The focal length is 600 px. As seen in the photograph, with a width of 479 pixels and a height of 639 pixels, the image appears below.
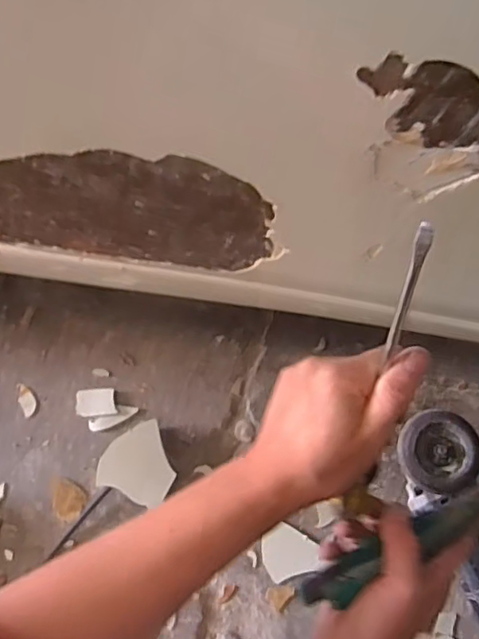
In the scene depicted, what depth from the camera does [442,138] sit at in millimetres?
278

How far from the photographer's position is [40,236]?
0.46 meters

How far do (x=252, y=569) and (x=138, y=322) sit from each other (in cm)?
34.6

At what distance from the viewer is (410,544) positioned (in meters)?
0.37

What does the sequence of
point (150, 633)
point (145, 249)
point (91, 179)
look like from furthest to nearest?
point (145, 249) → point (91, 179) → point (150, 633)

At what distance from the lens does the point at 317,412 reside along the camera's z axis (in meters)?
0.34

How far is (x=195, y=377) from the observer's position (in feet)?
2.52

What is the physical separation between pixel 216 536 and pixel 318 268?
524 millimetres

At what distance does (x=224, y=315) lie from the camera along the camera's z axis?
801 millimetres

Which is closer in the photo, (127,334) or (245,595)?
(245,595)

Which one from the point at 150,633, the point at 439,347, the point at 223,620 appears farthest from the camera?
the point at 439,347

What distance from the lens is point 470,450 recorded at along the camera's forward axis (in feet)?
2.00

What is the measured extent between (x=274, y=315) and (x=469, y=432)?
29.8cm

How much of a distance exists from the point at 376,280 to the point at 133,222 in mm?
444

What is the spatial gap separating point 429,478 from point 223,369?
0.29 m

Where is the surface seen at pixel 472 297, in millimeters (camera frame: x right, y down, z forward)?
(289, -25, 729)

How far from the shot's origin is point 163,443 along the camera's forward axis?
721 mm

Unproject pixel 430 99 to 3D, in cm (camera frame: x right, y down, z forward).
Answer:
(8.1, -9.0, 25.6)

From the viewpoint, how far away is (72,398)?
29.98 inches

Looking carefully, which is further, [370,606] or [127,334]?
[127,334]

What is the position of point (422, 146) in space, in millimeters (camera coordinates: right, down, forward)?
(87, -80, 287)

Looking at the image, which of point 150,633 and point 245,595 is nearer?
point 150,633

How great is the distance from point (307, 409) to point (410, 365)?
64 mm
